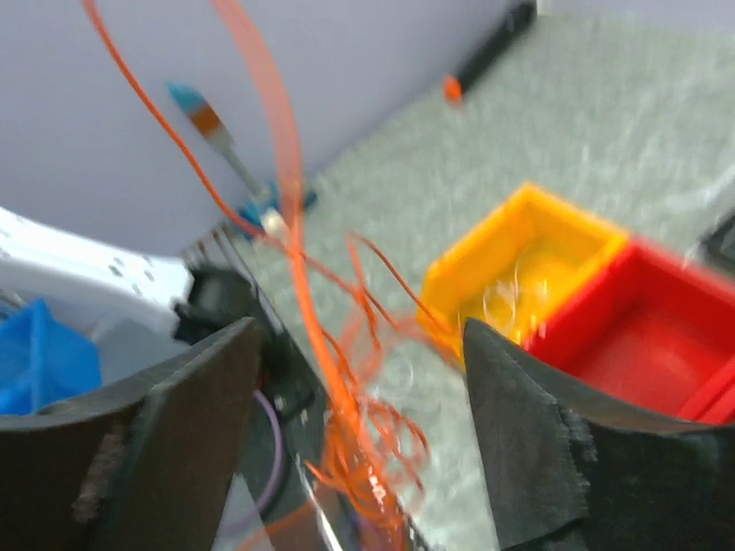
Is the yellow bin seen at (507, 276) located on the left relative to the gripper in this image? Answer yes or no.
no
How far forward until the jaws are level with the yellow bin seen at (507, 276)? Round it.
approx. 24 centimeters
